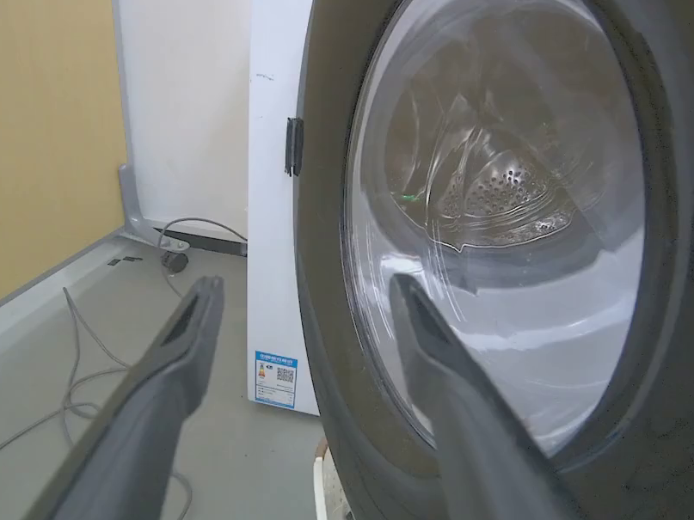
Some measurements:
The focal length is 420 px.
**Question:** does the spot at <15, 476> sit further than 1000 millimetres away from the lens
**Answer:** No.

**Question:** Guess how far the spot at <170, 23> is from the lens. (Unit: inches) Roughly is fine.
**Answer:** The depth is 36 inches.

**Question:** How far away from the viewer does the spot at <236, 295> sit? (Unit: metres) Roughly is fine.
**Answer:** 1.01 metres or so.

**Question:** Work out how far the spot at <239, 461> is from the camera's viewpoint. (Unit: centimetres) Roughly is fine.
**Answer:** Around 64 centimetres.

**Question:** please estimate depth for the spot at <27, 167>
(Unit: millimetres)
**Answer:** Maybe 785 millimetres.

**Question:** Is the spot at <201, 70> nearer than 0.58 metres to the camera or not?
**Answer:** No.

